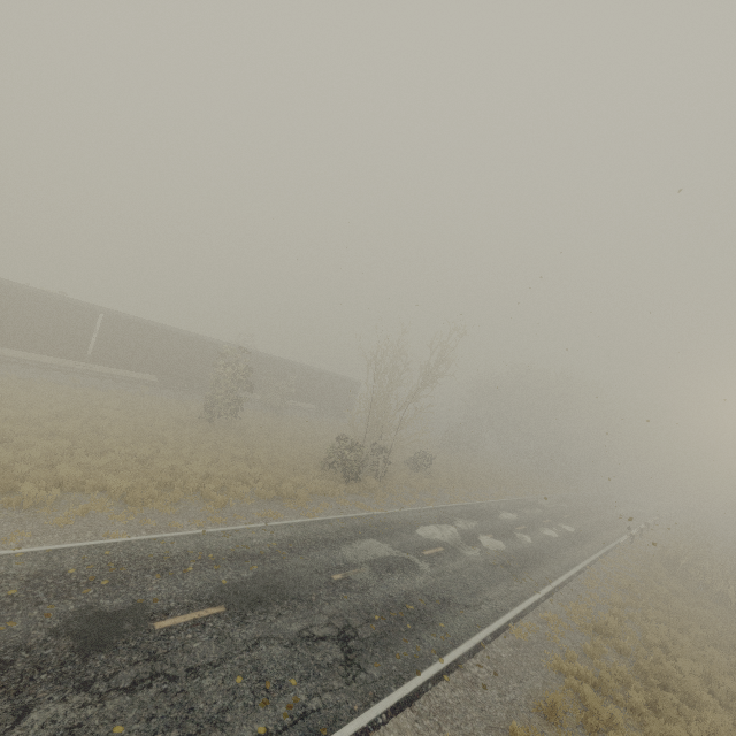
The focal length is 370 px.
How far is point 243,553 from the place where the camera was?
36.8ft

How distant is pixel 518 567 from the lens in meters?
16.7

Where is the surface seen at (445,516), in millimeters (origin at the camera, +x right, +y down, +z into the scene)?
(4351, 8347, 20625)

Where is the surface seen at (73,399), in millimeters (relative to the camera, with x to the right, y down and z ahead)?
(-17158, 1840, 21406)

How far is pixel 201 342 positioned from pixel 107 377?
6.98m

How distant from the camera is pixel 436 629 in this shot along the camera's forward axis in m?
10.5

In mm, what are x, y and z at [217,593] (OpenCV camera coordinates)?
(-3728, 5613, 9141)

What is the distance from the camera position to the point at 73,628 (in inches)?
277

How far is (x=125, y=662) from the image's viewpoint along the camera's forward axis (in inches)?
264

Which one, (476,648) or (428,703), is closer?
(428,703)

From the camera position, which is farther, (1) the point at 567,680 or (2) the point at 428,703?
(1) the point at 567,680

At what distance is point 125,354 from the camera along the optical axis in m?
26.7

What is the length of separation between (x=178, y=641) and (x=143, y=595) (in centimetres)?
161

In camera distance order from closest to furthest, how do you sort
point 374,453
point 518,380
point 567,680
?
point 567,680 → point 374,453 → point 518,380

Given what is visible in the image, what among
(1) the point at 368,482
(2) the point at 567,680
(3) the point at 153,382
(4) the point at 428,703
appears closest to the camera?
(4) the point at 428,703

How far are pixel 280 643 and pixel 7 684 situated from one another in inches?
181

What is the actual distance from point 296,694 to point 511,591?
10149mm

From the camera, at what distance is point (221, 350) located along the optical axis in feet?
104

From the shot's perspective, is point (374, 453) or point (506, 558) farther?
point (374, 453)
